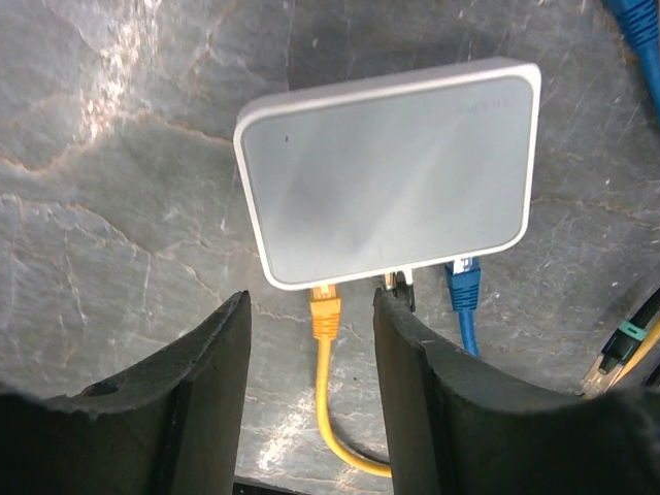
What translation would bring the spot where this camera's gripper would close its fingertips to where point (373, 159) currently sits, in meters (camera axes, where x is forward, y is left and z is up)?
(0.003, -0.021, 0.049)

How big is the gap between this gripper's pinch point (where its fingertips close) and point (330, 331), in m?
0.050

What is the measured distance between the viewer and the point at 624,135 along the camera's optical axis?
18.9 centimetres

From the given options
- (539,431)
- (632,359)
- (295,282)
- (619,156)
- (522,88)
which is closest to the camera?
(539,431)

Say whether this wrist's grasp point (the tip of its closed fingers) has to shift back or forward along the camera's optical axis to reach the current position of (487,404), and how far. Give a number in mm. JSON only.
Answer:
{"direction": "back", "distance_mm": 88}

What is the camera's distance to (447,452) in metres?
0.066

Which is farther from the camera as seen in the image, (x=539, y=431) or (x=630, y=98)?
(x=630, y=98)

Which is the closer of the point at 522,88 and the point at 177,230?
the point at 522,88

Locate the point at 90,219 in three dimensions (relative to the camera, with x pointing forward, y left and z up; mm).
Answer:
(173, 94, 11)

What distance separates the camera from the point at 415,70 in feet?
0.534

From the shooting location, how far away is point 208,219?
180mm

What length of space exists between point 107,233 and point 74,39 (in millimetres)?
71

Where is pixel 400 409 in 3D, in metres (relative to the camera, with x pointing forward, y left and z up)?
(0.098, -0.015, -0.036)

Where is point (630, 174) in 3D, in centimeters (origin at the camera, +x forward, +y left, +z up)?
(19.9, -13.3, 3.2)

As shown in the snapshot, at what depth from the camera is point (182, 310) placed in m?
0.201

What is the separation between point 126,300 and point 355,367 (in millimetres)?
118

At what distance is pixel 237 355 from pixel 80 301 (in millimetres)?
112

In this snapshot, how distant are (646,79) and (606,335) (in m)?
0.146

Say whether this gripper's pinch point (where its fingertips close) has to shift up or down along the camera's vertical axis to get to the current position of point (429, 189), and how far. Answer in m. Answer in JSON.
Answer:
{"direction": "up", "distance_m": 0.040}

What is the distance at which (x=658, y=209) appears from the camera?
0.212m

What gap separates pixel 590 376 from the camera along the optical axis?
0.240 metres

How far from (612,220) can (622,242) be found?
17 mm

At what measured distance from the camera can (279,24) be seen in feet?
0.486

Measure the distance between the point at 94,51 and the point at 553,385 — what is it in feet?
0.937

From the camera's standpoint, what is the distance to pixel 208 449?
3.33 inches

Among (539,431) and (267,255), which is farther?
(267,255)

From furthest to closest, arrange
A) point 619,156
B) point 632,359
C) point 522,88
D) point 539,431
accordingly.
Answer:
point 632,359 > point 619,156 > point 522,88 > point 539,431
